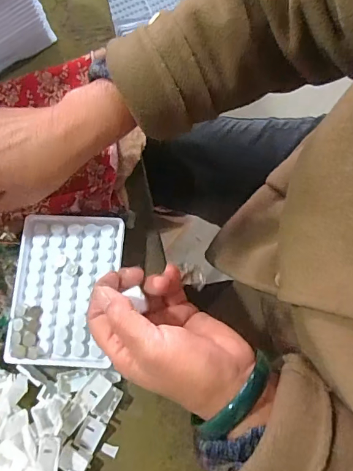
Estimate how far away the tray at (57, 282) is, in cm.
35.7
